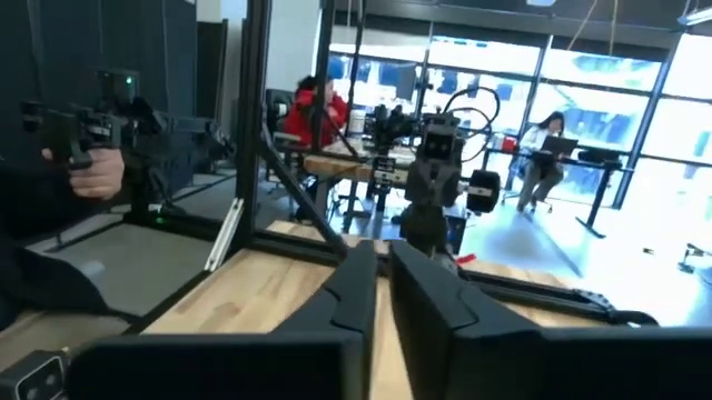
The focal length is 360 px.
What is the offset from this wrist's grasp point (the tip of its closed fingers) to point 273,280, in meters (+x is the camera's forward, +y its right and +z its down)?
(0.543, -0.156, 0.132)

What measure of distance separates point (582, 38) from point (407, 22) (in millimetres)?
1892

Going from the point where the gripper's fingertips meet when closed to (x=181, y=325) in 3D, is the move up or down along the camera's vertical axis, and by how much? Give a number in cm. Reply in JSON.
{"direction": "down", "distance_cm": 16.1}

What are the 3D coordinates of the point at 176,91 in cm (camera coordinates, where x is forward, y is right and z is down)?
(304.5, -149.8, -89.0)

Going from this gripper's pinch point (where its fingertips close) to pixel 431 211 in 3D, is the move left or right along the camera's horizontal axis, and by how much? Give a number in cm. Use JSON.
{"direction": "right", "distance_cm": 13.1}

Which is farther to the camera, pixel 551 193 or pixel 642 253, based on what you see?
pixel 551 193

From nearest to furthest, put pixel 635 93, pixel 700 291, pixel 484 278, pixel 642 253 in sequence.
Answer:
pixel 484 278, pixel 700 291, pixel 642 253, pixel 635 93

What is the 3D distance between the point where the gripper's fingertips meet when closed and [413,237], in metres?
0.593

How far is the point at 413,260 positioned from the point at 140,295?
2.079ft

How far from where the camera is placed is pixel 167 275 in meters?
0.657

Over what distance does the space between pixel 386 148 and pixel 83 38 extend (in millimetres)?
2048

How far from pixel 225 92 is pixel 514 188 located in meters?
3.211

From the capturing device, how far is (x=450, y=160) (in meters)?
0.514

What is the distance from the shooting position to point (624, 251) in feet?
11.045

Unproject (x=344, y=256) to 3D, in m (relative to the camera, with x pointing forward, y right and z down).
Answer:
(0.727, -0.019, 0.118)

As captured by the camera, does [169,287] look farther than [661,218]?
No

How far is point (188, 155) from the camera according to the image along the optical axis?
0.859 metres

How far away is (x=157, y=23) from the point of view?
9.179 ft

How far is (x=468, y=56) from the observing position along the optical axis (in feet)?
13.560

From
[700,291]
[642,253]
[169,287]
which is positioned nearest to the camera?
[169,287]

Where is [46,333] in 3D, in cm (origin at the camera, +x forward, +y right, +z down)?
(58.1, -49.8, 22.2)

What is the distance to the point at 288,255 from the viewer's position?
742 millimetres

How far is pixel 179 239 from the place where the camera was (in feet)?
2.586

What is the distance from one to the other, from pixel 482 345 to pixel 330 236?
26.72 inches

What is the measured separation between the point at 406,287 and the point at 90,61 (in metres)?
2.926

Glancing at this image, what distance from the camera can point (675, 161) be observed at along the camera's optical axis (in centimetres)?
390.4

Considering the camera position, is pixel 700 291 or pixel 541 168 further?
pixel 541 168
